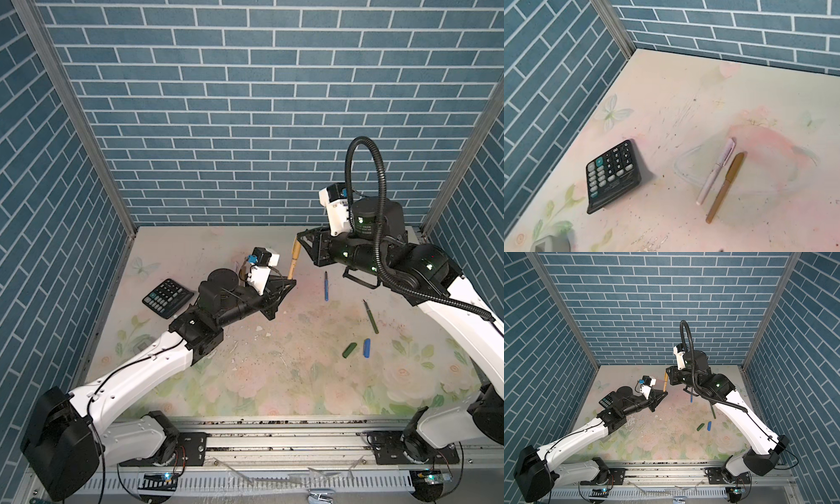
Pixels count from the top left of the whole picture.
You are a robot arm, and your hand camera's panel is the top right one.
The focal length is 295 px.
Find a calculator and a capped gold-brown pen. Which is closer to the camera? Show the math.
Calculator: pixel (612, 174), depth ≈ 63.1 cm
Capped gold-brown pen: pixel (725, 188), depth ≈ 54.6 cm
Depths: 54.6 < 63.1
Closer: capped gold-brown pen
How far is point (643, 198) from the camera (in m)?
0.60
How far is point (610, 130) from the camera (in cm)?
73.9
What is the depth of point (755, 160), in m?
0.56
